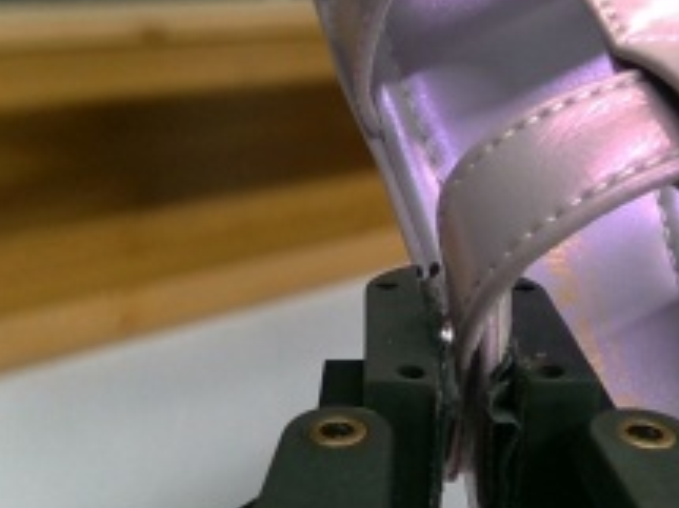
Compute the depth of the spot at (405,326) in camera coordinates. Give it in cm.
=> Approximately 9.4 cm.
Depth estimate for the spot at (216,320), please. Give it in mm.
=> Approximately 301 mm.
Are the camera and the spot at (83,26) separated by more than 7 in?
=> Yes.
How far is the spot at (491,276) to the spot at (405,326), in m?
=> Approximately 0.019 m.
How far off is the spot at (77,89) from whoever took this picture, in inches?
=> Approximately 15.1 in.
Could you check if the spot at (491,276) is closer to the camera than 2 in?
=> No.
